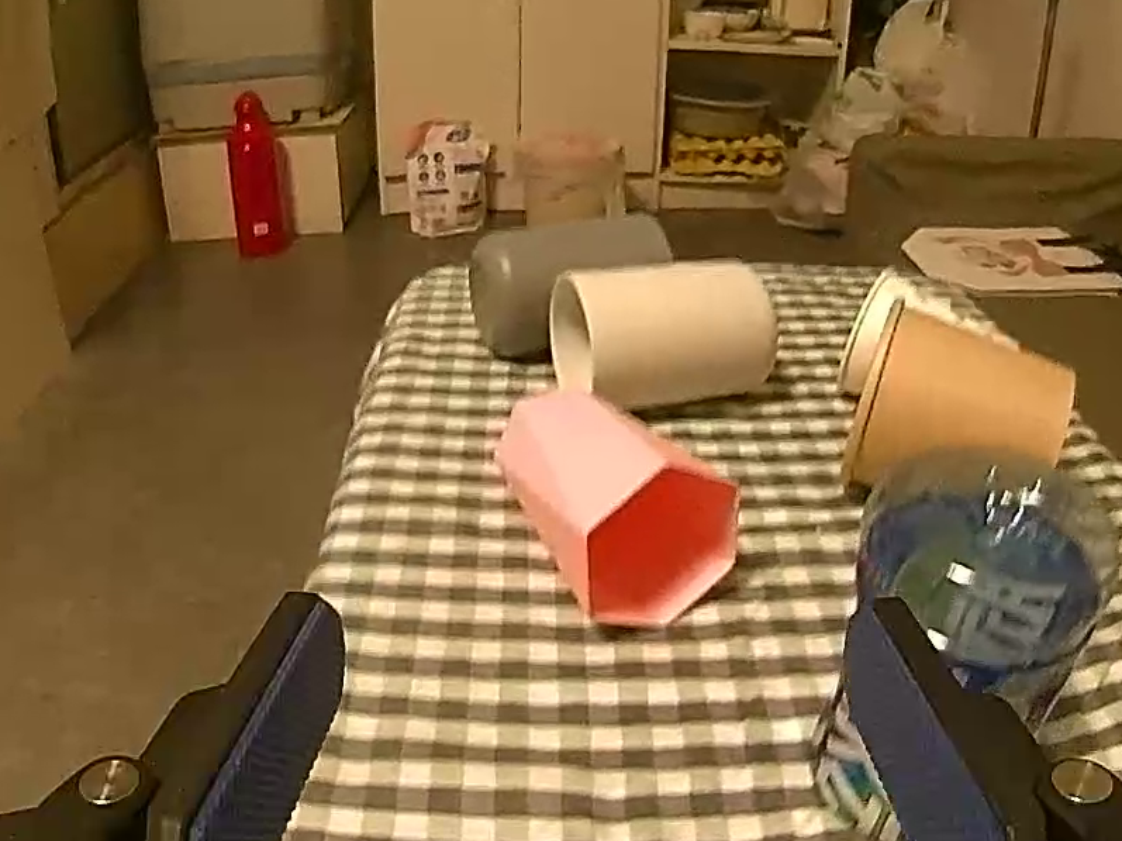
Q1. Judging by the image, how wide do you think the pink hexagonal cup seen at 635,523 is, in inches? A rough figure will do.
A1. 2 inches.

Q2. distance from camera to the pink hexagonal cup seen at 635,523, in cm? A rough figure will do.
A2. 28 centimetres.

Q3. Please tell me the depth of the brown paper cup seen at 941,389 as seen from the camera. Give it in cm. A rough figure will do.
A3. 33 centimetres.

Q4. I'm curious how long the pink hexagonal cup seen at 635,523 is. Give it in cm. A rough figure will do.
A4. 10 centimetres.

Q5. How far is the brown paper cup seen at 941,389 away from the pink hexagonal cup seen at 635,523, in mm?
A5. 140 millimetres.

